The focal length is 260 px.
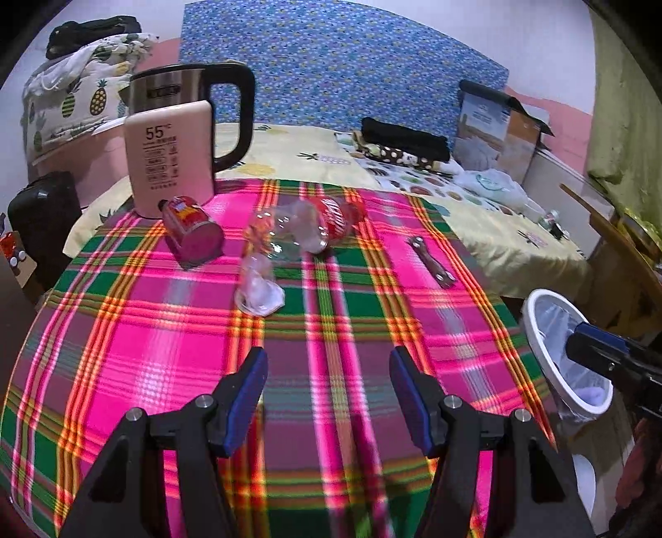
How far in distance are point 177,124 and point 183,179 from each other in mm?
79

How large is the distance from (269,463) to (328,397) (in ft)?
0.21

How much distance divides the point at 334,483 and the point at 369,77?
1514 millimetres

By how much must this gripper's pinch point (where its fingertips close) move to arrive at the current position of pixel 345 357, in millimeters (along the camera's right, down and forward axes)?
(15, 23, 67)

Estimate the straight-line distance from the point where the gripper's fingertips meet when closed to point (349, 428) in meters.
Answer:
0.07

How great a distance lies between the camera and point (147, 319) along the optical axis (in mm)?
184

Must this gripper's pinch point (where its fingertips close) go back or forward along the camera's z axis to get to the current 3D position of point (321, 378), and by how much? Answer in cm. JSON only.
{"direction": "forward", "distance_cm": 5.0}

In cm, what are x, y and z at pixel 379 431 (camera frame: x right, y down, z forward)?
(3.7, 10.2, 15.5)

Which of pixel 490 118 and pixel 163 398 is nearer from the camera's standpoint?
pixel 163 398

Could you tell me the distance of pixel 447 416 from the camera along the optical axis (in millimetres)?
68

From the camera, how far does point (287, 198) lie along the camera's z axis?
37.9 centimetres

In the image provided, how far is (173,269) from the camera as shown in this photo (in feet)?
0.77

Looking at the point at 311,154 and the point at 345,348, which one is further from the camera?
the point at 311,154

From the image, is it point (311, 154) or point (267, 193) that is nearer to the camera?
point (267, 193)

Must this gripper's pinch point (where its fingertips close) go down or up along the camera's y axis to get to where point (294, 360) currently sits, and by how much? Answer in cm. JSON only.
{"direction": "down", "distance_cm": 2.2}

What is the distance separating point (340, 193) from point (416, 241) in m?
0.16

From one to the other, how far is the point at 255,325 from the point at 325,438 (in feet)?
0.35

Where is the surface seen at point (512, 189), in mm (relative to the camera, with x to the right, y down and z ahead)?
(841, -433, 870)

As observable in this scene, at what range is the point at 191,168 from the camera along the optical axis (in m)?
0.29

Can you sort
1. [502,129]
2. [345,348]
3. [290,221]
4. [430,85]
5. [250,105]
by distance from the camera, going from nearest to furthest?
[345,348] → [290,221] → [250,105] → [502,129] → [430,85]

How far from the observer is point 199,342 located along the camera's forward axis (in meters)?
0.18

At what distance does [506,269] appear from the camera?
631 mm

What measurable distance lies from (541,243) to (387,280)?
89.5cm

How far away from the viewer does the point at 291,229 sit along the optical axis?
0.785ft

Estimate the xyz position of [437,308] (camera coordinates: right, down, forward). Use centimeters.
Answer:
(11.8, 2.4, 25.5)

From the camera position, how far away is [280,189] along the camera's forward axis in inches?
15.62

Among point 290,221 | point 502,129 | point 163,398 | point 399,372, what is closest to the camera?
point 399,372
